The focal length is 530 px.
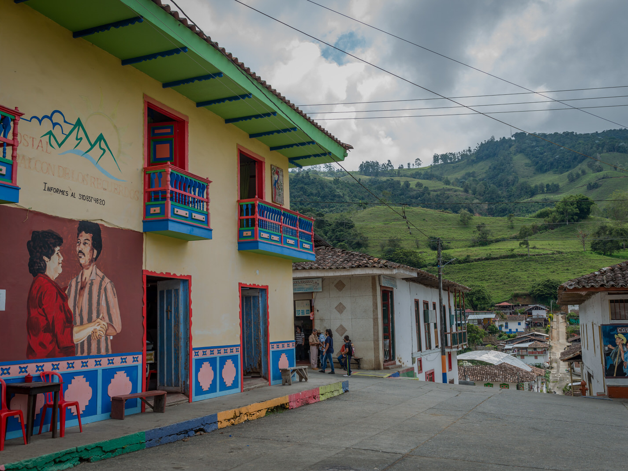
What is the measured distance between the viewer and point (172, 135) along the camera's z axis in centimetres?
1009

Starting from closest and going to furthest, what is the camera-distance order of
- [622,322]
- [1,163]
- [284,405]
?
1. [1,163]
2. [284,405]
3. [622,322]

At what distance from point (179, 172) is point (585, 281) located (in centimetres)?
1160

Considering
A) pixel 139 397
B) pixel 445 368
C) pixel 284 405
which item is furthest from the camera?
pixel 445 368

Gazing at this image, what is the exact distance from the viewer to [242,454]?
6540 millimetres

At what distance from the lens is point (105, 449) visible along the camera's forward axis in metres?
6.25

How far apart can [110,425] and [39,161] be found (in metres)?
3.72

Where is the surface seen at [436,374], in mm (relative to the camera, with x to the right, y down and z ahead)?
(5973, 6795, 25984)

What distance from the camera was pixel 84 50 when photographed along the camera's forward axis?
807 cm

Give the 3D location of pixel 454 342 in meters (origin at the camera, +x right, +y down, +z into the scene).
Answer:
(7.72, 5.88, 29.36)

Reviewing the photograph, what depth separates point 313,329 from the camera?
18969 mm

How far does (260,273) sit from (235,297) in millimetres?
1341

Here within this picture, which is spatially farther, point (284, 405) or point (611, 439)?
point (284, 405)

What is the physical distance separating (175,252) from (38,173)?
3092 mm

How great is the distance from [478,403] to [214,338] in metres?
6.15

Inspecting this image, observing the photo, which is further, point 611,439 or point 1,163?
point 611,439

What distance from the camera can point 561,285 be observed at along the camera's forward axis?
608 inches

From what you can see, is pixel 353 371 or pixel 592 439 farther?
pixel 353 371

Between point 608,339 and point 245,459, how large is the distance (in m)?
11.9

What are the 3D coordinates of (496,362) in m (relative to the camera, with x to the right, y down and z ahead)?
(11.18, 7.76, 32.59)

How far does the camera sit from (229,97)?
10456mm

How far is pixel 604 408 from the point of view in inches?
486

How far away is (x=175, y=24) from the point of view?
26.3 feet
